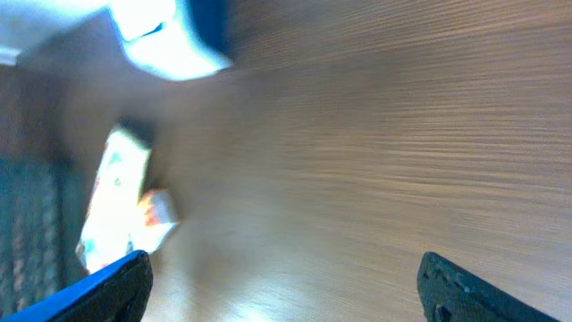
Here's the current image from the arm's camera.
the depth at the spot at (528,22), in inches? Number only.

6.2

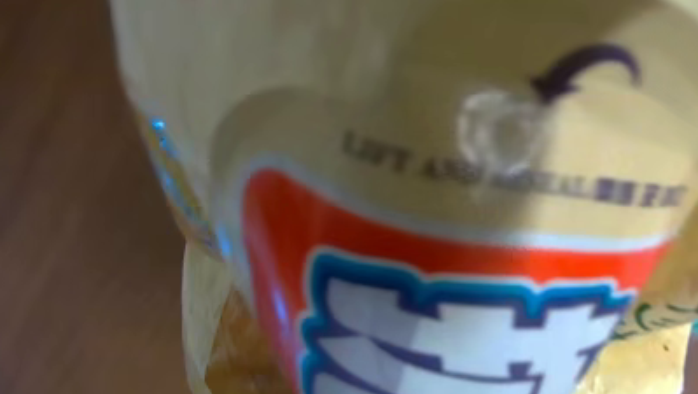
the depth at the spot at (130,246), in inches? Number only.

12.5

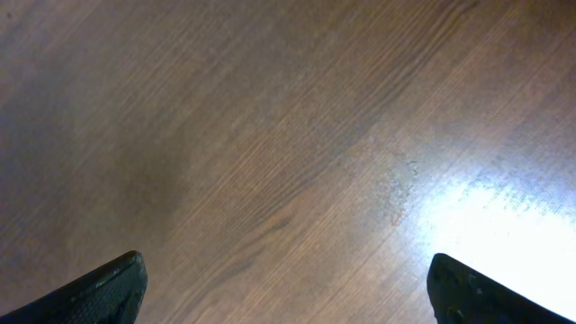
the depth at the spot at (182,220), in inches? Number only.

10.5

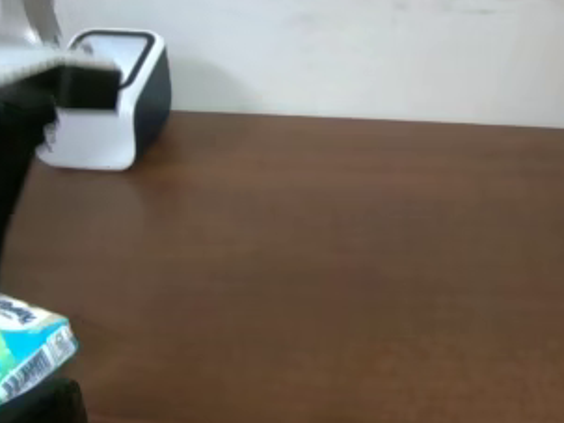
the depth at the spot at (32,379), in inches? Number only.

12.8

